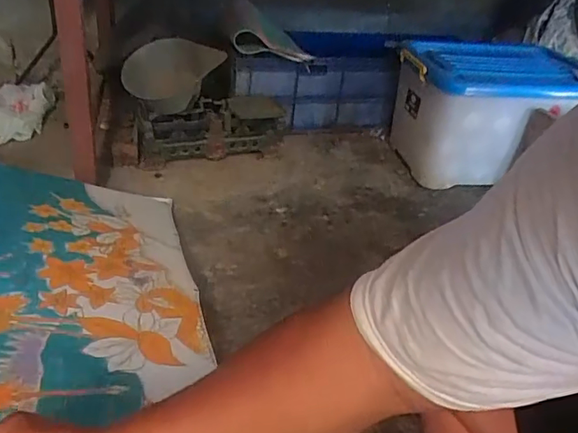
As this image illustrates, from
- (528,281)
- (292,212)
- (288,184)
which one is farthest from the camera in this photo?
(288,184)

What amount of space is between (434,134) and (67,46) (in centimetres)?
99.4

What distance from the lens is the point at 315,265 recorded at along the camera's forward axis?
47.71 inches

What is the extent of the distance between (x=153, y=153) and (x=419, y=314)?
1.283 metres

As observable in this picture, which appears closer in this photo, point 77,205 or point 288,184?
point 77,205

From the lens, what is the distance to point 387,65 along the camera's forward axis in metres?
1.700

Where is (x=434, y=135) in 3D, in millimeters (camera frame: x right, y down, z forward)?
(415, -238, 1463)

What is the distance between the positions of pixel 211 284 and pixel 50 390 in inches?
20.32

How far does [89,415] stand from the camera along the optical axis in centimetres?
63.3

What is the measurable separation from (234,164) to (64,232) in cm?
67.1

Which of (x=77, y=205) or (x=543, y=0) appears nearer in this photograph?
(x=77, y=205)

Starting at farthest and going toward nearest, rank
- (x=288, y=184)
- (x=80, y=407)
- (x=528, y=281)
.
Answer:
(x=288, y=184), (x=80, y=407), (x=528, y=281)

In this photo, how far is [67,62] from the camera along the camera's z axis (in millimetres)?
1132

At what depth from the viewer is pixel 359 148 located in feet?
5.456

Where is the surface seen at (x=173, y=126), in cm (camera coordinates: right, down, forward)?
(-34.4, -27.0, 147.0)

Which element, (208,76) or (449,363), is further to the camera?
(208,76)

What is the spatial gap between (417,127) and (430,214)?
0.940ft

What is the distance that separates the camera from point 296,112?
168.6 cm

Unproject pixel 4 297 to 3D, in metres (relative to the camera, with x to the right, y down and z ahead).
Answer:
(-0.419, 0.117, 0.739)

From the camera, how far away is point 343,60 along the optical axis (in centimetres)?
164.9

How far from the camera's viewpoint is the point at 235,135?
1.564 meters

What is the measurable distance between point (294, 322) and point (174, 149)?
3.837 feet

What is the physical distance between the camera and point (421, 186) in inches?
62.17
